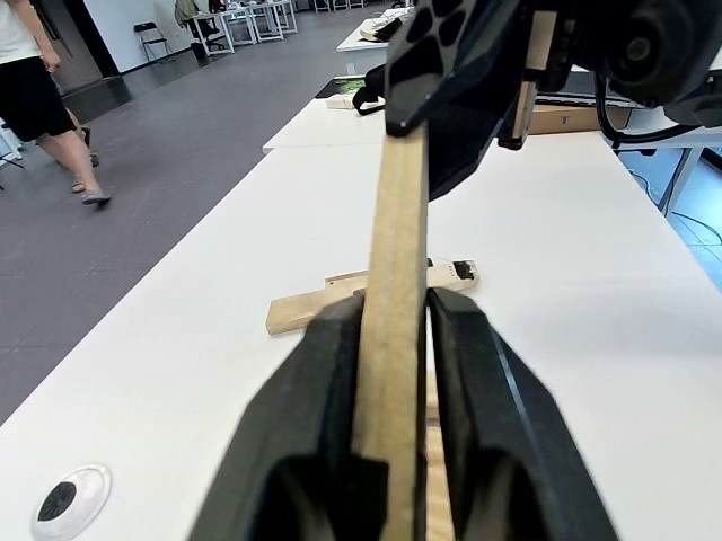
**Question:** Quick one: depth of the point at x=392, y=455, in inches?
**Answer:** 2.5 inches.

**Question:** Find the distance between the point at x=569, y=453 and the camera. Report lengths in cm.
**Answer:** 5.5 centimeters.

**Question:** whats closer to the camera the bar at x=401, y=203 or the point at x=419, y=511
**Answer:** The point at x=419, y=511.

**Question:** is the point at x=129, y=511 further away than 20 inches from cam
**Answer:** No.

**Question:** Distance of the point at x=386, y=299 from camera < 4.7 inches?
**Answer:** Yes.

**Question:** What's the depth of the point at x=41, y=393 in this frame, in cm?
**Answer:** 35.2 centimeters.

